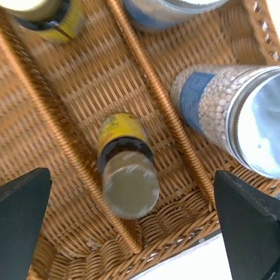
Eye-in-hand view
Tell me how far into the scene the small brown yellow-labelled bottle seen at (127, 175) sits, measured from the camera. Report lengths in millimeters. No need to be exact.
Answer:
Roughly 146 mm
